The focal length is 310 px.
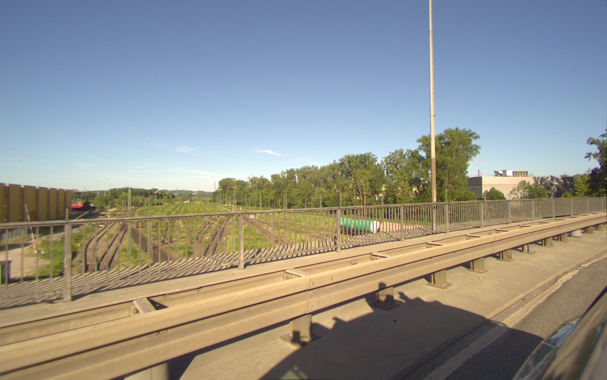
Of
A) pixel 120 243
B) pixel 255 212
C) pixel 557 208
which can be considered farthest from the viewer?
pixel 120 243

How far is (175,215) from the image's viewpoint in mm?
4829

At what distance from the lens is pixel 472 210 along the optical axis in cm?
1110

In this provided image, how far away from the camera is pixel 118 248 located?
61.2 meters

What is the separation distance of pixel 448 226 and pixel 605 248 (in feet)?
15.0

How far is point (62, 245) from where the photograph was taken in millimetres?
62735

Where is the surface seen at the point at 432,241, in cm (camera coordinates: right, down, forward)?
(354, 141, 831)

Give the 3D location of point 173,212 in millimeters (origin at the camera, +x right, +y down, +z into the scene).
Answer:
(-1950, 391, 4838)

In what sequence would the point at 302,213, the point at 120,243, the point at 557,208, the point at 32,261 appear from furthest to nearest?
1. the point at 120,243
2. the point at 32,261
3. the point at 557,208
4. the point at 302,213

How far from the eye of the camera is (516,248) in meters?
7.31

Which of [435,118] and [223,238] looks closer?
[435,118]

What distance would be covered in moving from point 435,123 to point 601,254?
5301mm

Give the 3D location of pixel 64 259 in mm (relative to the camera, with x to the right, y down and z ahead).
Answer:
(-37483, 11199, 50016)

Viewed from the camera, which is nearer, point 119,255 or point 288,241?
point 119,255

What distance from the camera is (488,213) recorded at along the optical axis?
11.9 m

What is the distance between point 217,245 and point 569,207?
5858 cm

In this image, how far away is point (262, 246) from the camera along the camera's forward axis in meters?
58.3

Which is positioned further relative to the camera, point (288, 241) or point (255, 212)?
point (288, 241)

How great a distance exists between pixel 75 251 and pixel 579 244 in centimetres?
7085

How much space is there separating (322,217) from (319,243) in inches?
2364

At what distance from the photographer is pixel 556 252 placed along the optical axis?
6898 mm

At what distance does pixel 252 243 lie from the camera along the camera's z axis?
6367 centimetres

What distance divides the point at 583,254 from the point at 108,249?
6931 cm
